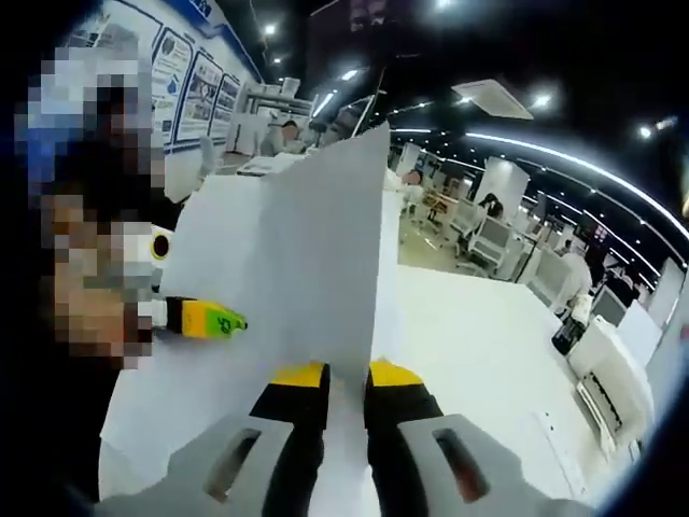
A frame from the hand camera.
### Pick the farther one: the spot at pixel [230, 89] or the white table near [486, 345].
the spot at pixel [230, 89]

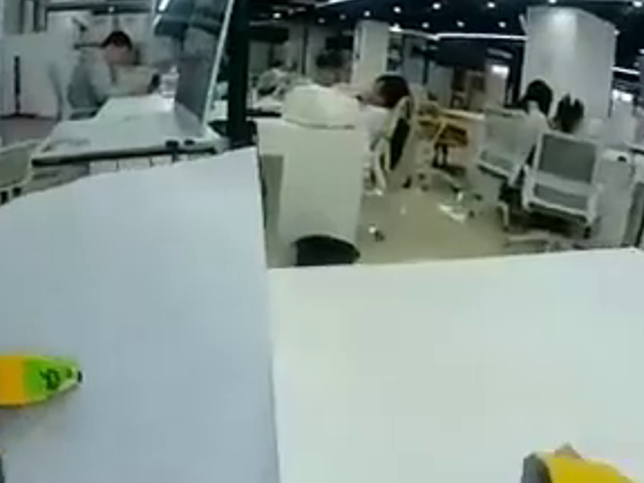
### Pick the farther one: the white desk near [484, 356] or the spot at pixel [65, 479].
the white desk near [484, 356]

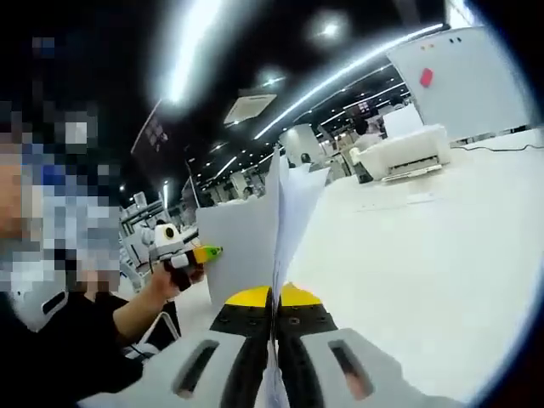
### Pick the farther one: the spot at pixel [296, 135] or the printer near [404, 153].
the spot at pixel [296, 135]

